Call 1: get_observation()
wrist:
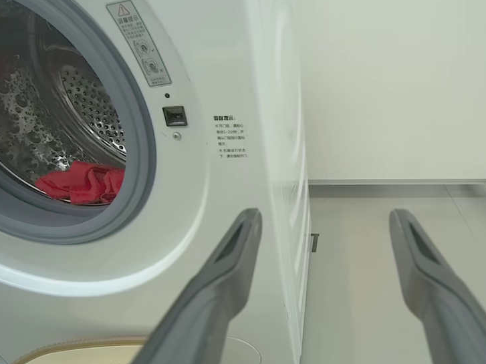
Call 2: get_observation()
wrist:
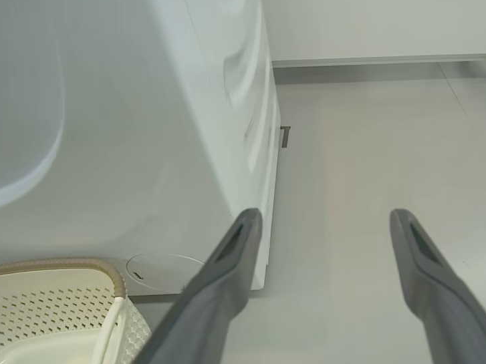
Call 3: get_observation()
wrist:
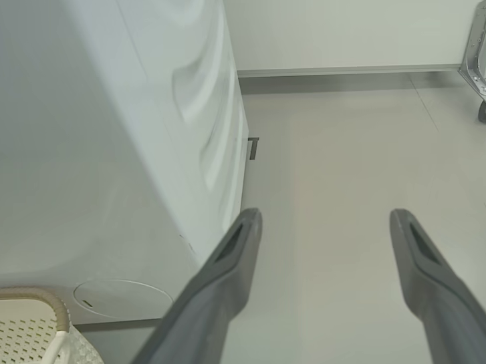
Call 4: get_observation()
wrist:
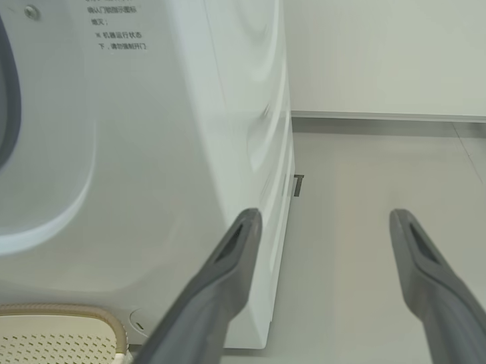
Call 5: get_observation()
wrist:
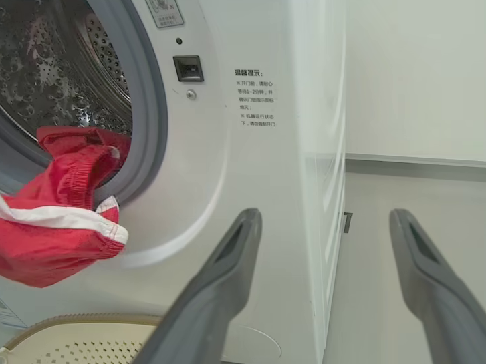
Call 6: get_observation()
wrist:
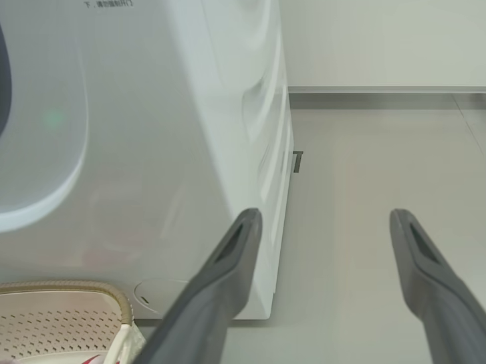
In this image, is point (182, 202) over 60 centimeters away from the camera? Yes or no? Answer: No
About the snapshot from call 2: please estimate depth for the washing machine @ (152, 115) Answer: About 27.8 centimeters
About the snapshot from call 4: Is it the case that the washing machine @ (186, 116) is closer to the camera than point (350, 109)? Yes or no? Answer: Yes
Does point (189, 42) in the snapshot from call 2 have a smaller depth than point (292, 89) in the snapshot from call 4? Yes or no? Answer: Yes
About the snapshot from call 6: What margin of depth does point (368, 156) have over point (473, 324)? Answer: About 68.4 centimeters
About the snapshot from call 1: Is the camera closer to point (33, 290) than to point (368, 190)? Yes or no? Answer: Yes
